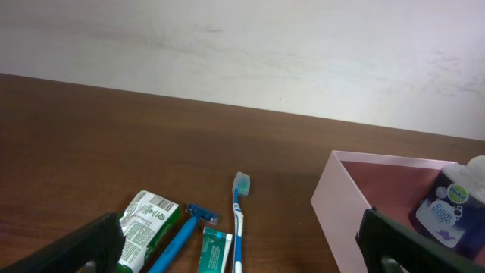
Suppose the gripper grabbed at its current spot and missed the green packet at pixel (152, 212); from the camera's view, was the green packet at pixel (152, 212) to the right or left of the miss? left
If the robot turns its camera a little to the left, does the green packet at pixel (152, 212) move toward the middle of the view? yes
